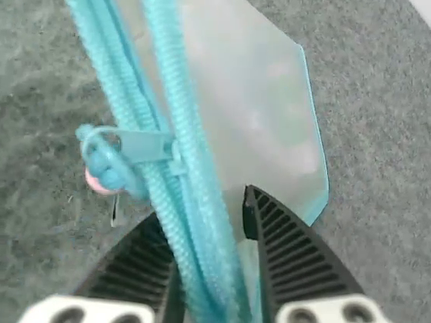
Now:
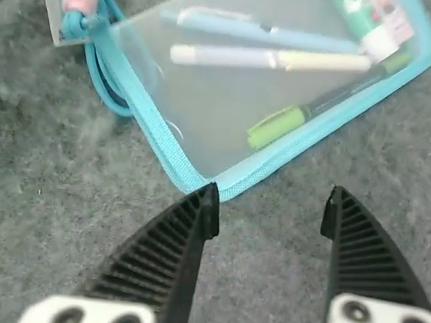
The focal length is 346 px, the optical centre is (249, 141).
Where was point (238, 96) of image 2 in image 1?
hidden
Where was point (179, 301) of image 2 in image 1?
on the gripper
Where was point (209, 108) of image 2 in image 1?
hidden
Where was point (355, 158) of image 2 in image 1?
hidden
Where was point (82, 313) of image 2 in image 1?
on the gripper
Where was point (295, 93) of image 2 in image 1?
hidden
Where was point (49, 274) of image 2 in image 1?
out of view
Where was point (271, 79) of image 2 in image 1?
hidden
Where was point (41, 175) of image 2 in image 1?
out of view
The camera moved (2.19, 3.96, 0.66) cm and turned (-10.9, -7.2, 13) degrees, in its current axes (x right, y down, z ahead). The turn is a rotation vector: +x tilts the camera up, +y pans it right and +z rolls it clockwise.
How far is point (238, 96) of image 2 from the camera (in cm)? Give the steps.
Same point in image 1: hidden, so can't triangulate
Depth by eye ~ 24.2 cm
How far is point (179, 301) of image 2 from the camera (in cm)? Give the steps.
Same point in image 1: it moves with the camera, so can't triangulate
Depth by eye ~ 8.9 cm
